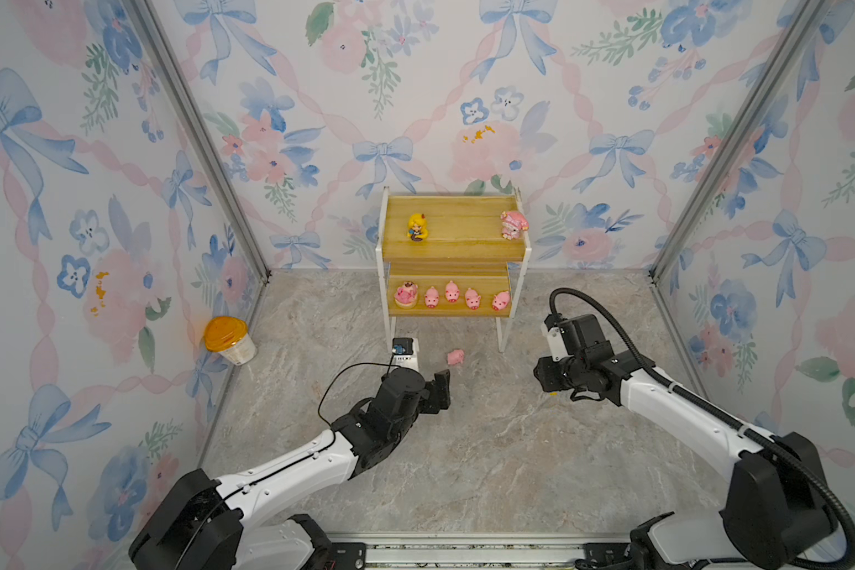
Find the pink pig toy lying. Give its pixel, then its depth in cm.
(472, 299), 92.8 cm
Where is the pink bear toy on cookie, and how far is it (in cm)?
(405, 296), 92.4 cm
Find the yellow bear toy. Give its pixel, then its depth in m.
(417, 221), 0.787 m
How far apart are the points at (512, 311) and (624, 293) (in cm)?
46.7
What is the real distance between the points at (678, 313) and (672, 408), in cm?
77.9
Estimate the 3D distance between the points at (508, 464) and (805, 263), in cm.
68.6
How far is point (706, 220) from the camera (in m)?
1.067
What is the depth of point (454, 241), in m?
0.827
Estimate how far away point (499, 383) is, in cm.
100.6
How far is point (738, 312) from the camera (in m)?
0.948
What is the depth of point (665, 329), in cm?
112.5
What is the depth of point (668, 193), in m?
1.066
